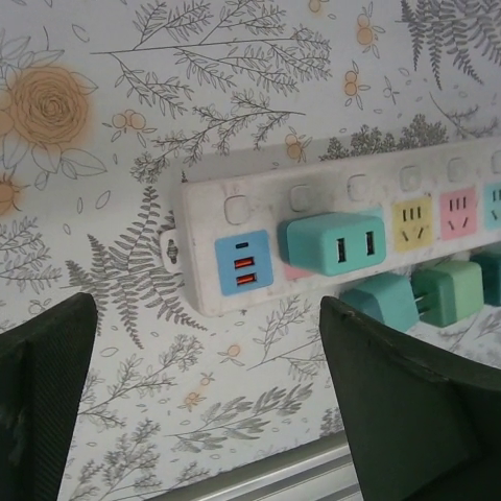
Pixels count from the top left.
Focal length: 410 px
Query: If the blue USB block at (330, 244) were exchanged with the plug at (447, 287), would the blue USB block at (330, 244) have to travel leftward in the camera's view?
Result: no
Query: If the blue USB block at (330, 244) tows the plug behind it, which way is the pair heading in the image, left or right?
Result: left
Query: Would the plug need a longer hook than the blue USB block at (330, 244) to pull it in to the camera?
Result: yes
